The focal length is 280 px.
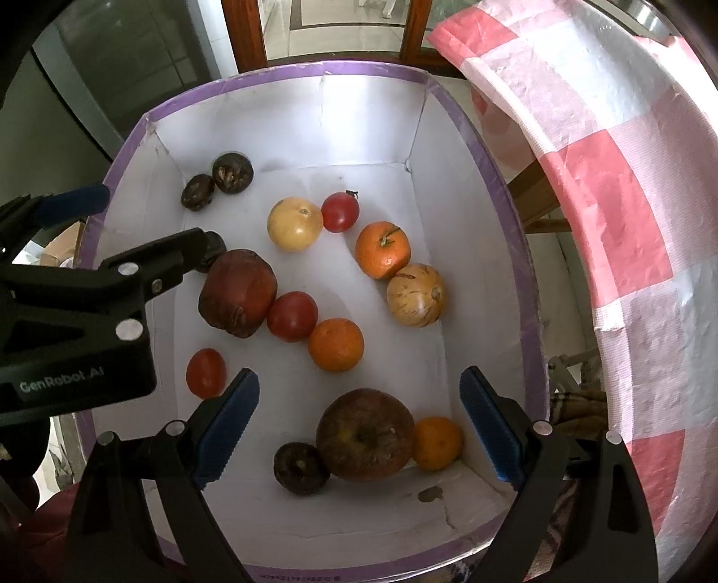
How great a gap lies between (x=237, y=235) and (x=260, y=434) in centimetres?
18.0

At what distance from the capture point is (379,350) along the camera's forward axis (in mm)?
221

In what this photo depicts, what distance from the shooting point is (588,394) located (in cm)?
20.3

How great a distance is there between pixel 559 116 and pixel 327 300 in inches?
8.04

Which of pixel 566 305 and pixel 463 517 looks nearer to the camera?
pixel 463 517

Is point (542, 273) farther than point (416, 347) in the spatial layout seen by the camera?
Yes

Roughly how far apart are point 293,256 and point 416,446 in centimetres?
18.5

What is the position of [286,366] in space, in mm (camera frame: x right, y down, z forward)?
(-60, 56, 213)

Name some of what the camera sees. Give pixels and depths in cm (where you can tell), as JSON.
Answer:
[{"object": "pink-and-white checked tablecloth", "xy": [606, 180]}, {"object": "large dark red fruit", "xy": [238, 292], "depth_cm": 17.7}, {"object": "brownish apple", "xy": [366, 433], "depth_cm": 15.5}, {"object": "red tomato", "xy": [292, 316], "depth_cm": 19.4}, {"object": "orange", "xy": [337, 345], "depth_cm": 19.5}]

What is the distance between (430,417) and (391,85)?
265 mm

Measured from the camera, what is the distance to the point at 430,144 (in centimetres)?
20.3

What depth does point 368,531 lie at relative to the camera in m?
0.121

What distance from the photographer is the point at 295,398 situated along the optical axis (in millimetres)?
207

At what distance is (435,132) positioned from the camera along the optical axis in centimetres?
18.8

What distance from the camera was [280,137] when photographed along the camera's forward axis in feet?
0.720

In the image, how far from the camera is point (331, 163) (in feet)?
0.855

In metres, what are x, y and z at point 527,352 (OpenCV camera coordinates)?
(0.083, 0.028, 0.118)

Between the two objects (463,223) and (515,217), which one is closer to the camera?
(515,217)
